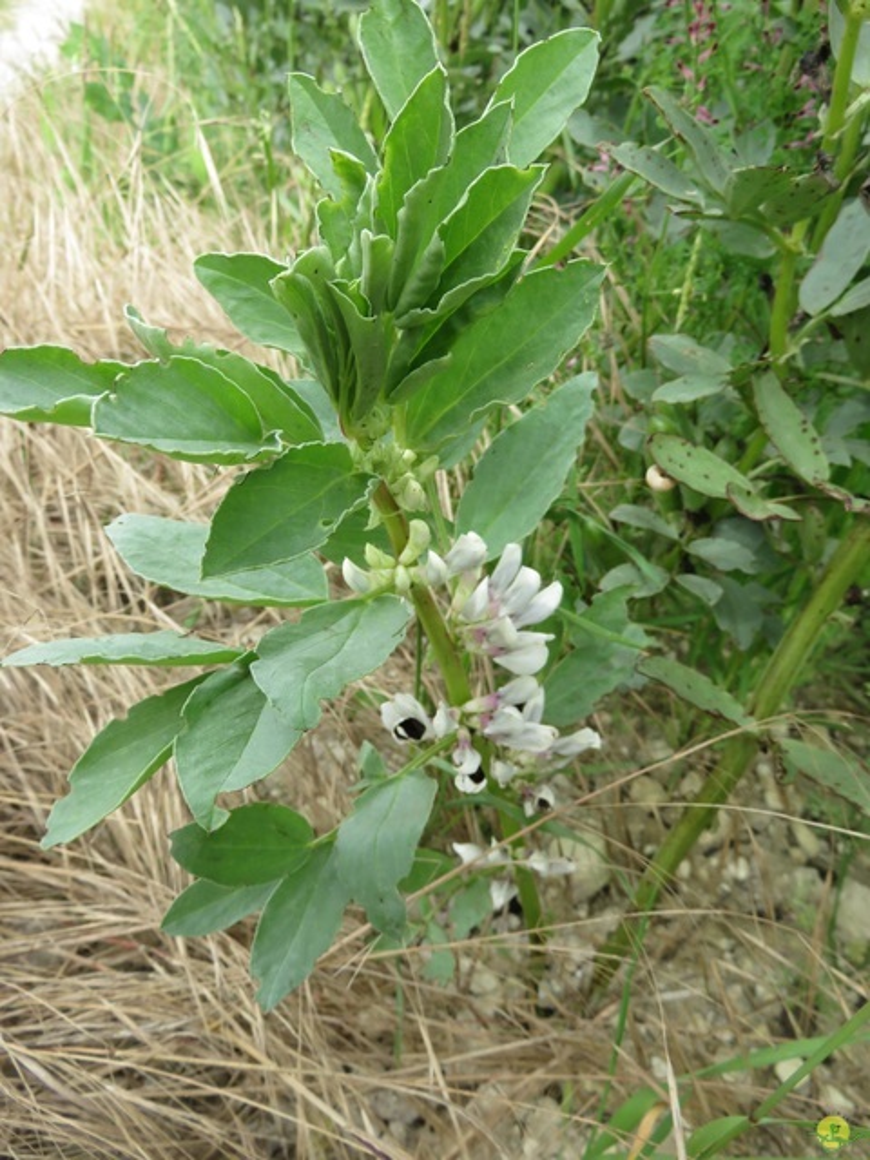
> what is distance of the flower cluster at pixel (515, 653) to the camera
[A] 4799 millimeters
[B] 557 millimeters
[C] 1142 millimeters
[D] 2341 millimeters
B
> Determine the physical width of the flower cluster at pixel (515, 653).
[A] 35 millimeters
[B] 59 millimeters
[C] 21 millimeters
B
> What does the white flower at pixel (519, 731) measure across, in mm?
12 millimeters
> how long the green leaf at pixel (185, 560) is?
[A] 77 millimeters
[B] 133 millimeters
[C] 45 millimeters
[D] 228 millimeters
A
> Give me the direct distance from the thick plant stem at pixel (454, 687) to the flower cluster at pixel (515, 653).
[A] 64 millimeters
[B] 35 millimeters
B
> Estimate depth: the green leaf at pixel (185, 560).
[A] 1073 millimeters
[B] 545 millimeters
B
> What's the z-distance of the thick plant stem at pixel (454, 687) from the camera?
[A] 404 millimeters
[B] 1203 millimeters
[C] 581 millimeters
[D] 836 millimeters
C
